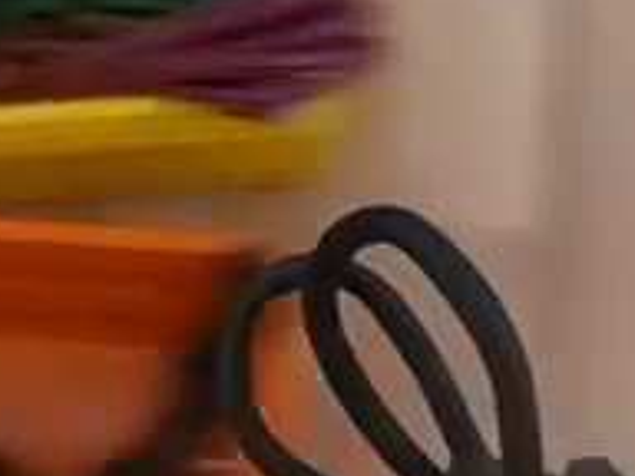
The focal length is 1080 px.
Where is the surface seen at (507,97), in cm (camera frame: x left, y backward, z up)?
(-5.8, -32.1, 4.2)

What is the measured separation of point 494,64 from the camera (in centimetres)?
32.6

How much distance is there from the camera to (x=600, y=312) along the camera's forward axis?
292mm

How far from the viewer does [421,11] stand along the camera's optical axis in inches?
13.26

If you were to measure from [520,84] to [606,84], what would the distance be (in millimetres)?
26

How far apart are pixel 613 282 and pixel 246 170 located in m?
0.107

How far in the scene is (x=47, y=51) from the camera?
0.284 m

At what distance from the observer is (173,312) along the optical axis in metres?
0.269

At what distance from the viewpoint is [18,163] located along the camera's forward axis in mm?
288

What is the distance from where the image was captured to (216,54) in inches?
9.35

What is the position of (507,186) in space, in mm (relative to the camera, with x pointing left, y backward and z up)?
(-56, -311, 15)

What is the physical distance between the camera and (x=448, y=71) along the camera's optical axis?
32.8cm

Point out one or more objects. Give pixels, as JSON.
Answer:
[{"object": "black looped cable", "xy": [372, 365]}]
